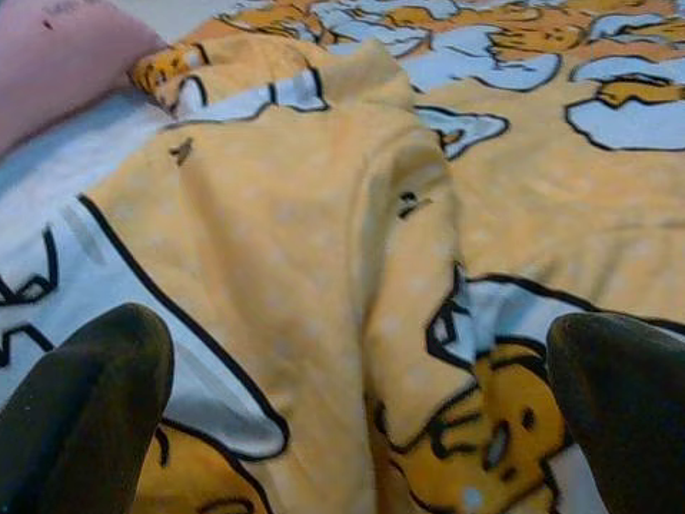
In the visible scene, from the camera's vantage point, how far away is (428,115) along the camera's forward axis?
1.674 feet

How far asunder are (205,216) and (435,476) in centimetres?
20.9

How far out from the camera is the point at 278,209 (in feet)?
1.137

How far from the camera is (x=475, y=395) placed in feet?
0.922

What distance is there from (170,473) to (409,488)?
0.139 metres

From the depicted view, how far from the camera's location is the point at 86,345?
3.11 inches

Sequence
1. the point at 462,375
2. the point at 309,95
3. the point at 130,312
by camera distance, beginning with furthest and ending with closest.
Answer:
the point at 309,95, the point at 462,375, the point at 130,312

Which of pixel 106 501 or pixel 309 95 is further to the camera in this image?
pixel 309 95

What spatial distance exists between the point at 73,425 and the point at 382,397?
252 millimetres

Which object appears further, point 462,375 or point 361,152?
point 361,152

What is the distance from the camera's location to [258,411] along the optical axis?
0.320m

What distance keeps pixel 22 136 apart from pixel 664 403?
1.856ft

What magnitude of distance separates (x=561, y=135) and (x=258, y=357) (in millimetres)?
303

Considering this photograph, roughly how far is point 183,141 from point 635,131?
13.78 inches

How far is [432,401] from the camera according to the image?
28.5 cm

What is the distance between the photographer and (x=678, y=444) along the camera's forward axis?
0.235 feet

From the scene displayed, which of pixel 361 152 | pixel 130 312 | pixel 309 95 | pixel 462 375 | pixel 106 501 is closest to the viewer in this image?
pixel 106 501

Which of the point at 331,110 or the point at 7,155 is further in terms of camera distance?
the point at 7,155

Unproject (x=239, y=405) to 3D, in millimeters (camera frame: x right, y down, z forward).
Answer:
(-59, 85, 323)

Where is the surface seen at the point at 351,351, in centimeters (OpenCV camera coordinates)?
(0.4, 5.1, 30.8)

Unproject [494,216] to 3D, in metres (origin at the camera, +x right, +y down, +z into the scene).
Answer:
(0.097, -0.025, 0.378)

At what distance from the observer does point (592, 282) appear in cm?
33.0

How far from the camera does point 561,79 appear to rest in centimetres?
57.0
